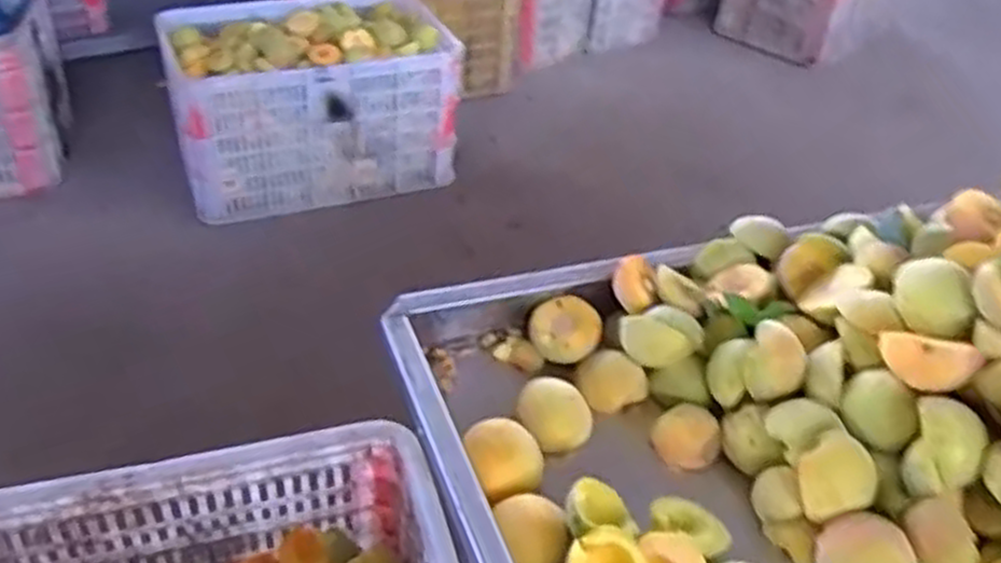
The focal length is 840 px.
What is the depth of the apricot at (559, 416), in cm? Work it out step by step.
Edges: (555, 376), (555, 455)
True size ≈ 6.4 cm
Size in the image = 455 - 376 = 79 px
Depth = focal length · true size / size in the image = 840 · 6.4 / 79 = 68.1 cm
